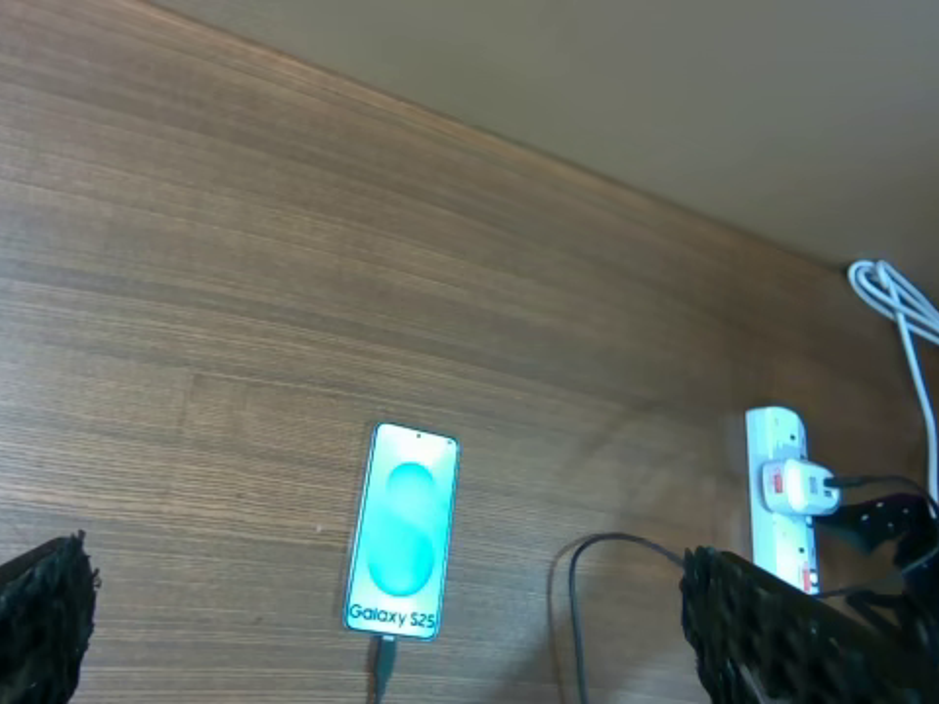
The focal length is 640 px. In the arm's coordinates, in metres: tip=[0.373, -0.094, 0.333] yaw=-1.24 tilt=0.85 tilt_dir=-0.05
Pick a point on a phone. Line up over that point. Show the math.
Phone: at (398, 560)
Spot straight below the gripper: (188, 561)
Offset right in the picture ≈ 0.143 m
Offset up in the picture ≈ 0.002 m
Picture right, in the arm's axes = (cos(yaw), sin(yaw)) = (cos(-1.24), sin(-1.24)) = (0.325, -0.946)
Picture up, in the arm's axes = (-sin(yaw), cos(yaw)) = (0.946, 0.325)
Move = offset right · picture right + offset up · picture up = 0.143 · (0.325, -0.946) + 0.002 · (0.946, 0.325) = (0.048, -0.135) m
Target = tip + move = (0.373, -0.094) + (0.048, -0.135) = (0.421, -0.229) m
Length of the move = √(0.048² + (-0.135)²) = 0.143 m
Already lined up (within 0.02 m)? 0.143 ≥ 0.02, so no
